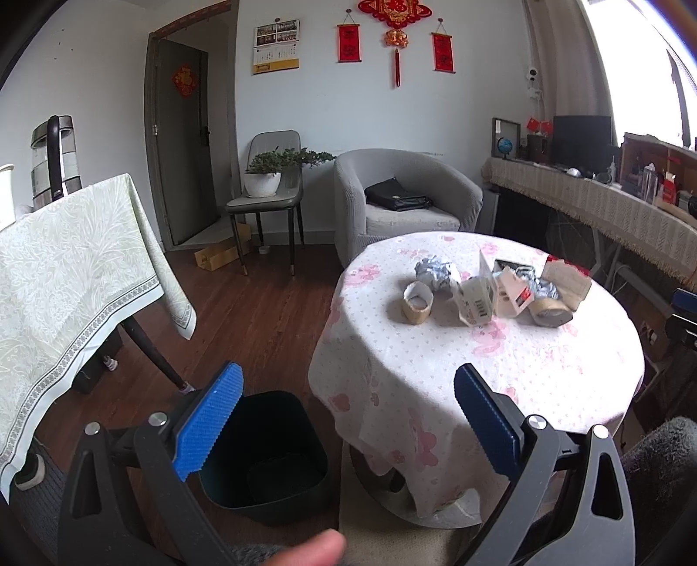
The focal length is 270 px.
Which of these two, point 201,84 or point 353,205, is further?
point 201,84

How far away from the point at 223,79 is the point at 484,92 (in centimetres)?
242.6

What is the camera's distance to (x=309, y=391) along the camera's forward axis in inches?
32.00

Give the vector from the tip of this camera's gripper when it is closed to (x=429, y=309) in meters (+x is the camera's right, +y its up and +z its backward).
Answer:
(0.090, 0.012, -0.150)

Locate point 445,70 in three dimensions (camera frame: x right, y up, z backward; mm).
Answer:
(657, 1438, -1235)

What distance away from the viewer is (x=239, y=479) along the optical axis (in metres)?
0.483

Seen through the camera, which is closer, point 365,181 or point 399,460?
point 399,460

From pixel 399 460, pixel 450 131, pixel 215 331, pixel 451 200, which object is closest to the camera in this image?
pixel 399 460

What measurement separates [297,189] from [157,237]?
1.389 metres

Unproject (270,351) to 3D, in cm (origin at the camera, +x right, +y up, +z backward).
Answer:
(-29.0, -24.1, -97.6)

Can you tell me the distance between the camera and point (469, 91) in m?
1.295

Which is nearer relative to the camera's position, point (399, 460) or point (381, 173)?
point (399, 460)

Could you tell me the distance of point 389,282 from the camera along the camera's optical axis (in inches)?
14.28

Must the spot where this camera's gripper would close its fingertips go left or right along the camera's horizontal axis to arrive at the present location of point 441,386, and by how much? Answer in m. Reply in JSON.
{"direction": "right", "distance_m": 0.080}

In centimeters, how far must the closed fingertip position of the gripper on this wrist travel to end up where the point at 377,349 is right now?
12.6

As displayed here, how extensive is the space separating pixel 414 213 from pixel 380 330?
3.677 feet

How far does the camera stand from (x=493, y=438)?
0.232 feet

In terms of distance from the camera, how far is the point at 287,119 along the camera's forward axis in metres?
1.469

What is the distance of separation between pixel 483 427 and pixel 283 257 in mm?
1742

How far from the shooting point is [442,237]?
1.712ft

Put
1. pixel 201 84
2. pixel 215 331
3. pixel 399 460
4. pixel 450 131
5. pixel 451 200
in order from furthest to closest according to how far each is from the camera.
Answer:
1. pixel 201 84
2. pixel 450 131
3. pixel 451 200
4. pixel 215 331
5. pixel 399 460

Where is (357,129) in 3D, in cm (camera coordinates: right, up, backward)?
(7.4, 102.1, -149.8)

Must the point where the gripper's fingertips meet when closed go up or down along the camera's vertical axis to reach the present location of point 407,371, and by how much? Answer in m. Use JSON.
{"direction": "down", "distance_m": 0.038}

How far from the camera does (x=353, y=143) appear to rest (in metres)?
1.545

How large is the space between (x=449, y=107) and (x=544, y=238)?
1111 mm

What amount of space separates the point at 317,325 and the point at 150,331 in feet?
2.790

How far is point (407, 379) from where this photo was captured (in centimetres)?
21.6
